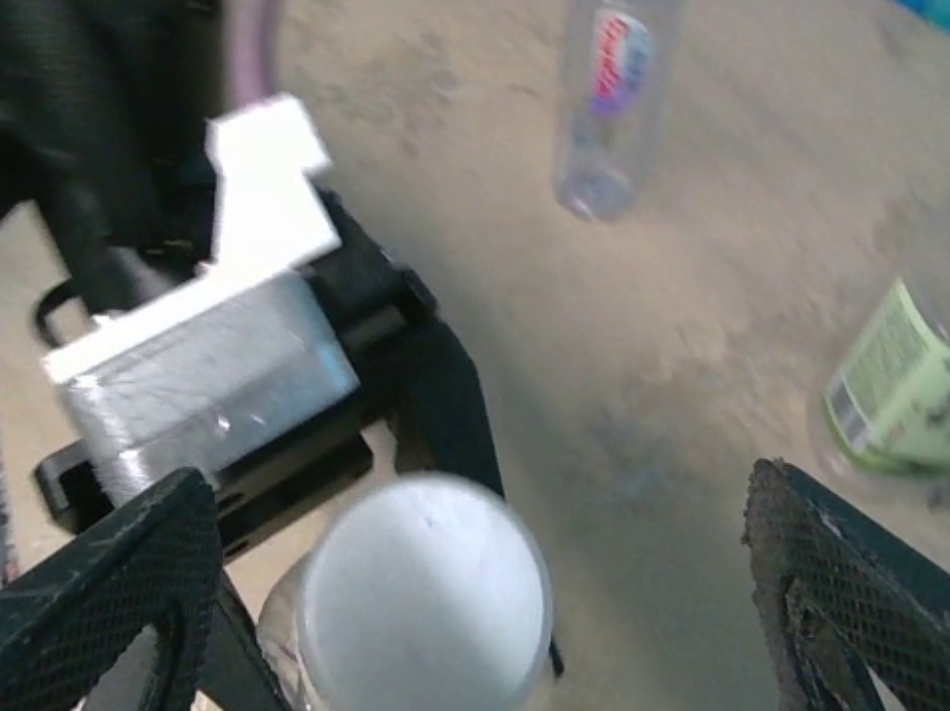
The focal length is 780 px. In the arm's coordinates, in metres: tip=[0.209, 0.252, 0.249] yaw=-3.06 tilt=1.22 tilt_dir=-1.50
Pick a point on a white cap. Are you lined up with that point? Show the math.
White cap: pixel (426, 588)
Spot straight below the gripper: (479, 586)
Offset right in the image ≈ -0.008 m
Offset up in the image ≈ 0.000 m
Image right, in the arm's axes = (cos(yaw), sin(yaw)) = (cos(-3.06), sin(-3.06)) = (-0.997, -0.082)
Image up, in the arm's axes = (-sin(yaw), cos(yaw)) = (0.082, -0.997)
Move = offset right · image right + offset up · image up = -0.008 · (-0.997, -0.082) + 0.000 · (0.082, -0.997) = (0.008, 0.001) m
New position = tip + move = (0.209, 0.252) + (0.008, 0.001) = (0.217, 0.253) m
Distance to move = √(0.008² + 0.001²) = 0.008 m
Lined up (within 0.02 m)? 0.008 < 0.02, so yes
